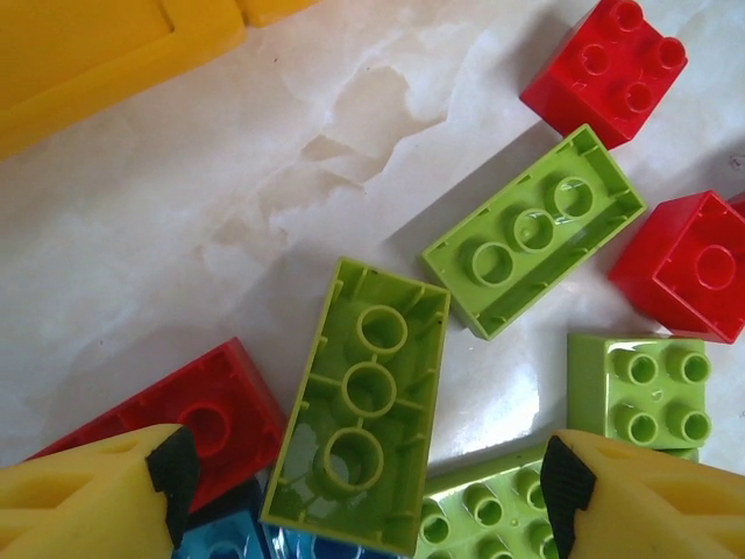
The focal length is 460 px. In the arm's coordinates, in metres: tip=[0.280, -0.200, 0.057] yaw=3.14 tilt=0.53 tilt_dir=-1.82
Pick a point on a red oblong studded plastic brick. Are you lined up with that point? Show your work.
Red oblong studded plastic brick: at (679, 270)
Spot straight below the gripper: (363, 438)
Offset right in the image ≈ 0.093 m
Offset up in the image ≈ 0.040 m
Image right, in the arm's axes = (cos(yaw), sin(yaw)) = (cos(3.14), sin(3.14)) = (-1.000, 0.002)
Image up, in the arm's axes = (-sin(yaw), cos(yaw)) = (-0.002, -1.000)
Move = offset right · image right + offset up · image up = 0.093 · (-1.000, 0.002) + 0.040 · (-0.002, -1.000) = (-0.093, -0.040) m
New position = tip + move = (0.280, -0.200) + (-0.093, -0.040) = (0.187, -0.240) m
Distance to move = √((-0.093)² + (-0.040)²) = 0.101 m
Lined up (within 0.02 m)? 0.101 ≥ 0.02, so no
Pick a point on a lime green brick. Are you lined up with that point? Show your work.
Lime green brick: at (634, 387)
Spot straight below the gripper: (363, 438)
Offset right in the image ≈ 0.080 m
Offset up in the image ≈ 0.006 m
Image right, in the arm's axes = (cos(yaw), sin(yaw)) = (cos(3.14), sin(3.14)) = (-1.000, 0.002)
Image up, in the arm's axes = (-sin(yaw), cos(yaw)) = (-0.002, -1.000)
Move = offset right · image right + offset up · image up = 0.080 · (-1.000, 0.002) + 0.006 · (-0.002, -1.000) = (-0.080, -0.006) m
New position = tip + move = (0.280, -0.200) + (-0.080, -0.006) = (0.200, -0.206) m
Distance to move = √((-0.080)² + (-0.006)²) = 0.080 m
Lined up (within 0.02 m)? 0.080 ≥ 0.02, so no
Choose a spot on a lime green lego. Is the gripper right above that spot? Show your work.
Lime green lego: at (541, 226)
Spot straight below the gripper: (363, 438)
Offset right in the image ≈ 0.058 m
Offset up in the image ≈ 0.053 m
Image right, in the arm's axes = (cos(yaw), sin(yaw)) = (cos(3.14), sin(3.14)) = (-1.000, 0.002)
Image up, in the arm's axes = (-sin(yaw), cos(yaw)) = (-0.002, -1.000)
Move = offset right · image right + offset up · image up = 0.058 · (-1.000, 0.002) + 0.053 · (-0.002, -1.000) = (-0.058, -0.053) m
New position = tip + move = (0.280, -0.200) + (-0.058, -0.053) = (0.222, -0.253) m
Distance to move = √((-0.058)² + (-0.053)²) = 0.079 m
Lined up (within 0.02 m)? 0.079 ≥ 0.02, so no
